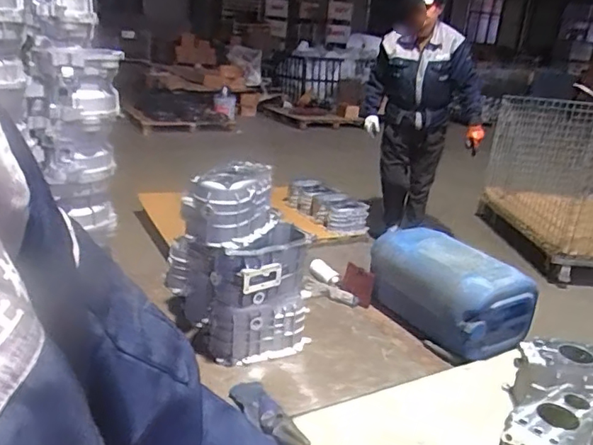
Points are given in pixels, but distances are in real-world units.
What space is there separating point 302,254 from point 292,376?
1.065 ft

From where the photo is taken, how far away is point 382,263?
72.10 inches

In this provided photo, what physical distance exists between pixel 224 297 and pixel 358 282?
63.1 centimetres

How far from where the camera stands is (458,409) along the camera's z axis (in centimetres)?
133.2

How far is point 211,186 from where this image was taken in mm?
1352

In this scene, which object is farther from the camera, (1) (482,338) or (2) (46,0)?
(2) (46,0)

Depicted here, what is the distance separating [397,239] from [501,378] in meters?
0.556

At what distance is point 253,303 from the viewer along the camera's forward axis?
4.623 ft

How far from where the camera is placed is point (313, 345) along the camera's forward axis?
5.101 ft

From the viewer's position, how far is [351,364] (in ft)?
4.934

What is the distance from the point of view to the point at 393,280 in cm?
176.5

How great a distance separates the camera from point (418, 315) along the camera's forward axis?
165.2 cm

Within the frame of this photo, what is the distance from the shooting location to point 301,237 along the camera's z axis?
4.874 feet

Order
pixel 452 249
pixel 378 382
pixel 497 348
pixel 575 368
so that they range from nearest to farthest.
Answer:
1. pixel 575 368
2. pixel 378 382
3. pixel 497 348
4. pixel 452 249

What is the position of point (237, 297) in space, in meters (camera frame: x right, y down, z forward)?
(-0.152, 0.194, 1.401)

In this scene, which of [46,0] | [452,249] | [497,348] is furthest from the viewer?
[46,0]

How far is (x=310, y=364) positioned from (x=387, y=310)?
391 mm

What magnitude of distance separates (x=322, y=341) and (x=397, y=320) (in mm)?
275

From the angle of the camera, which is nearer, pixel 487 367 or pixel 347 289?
pixel 487 367

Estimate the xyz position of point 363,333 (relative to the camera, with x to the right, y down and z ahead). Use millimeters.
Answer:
(206, 340, 1658)

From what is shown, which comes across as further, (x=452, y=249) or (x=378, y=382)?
(x=452, y=249)

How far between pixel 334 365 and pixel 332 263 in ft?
2.000

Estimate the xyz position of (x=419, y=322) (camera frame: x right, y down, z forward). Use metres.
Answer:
(0.374, 0.306, 1.651)
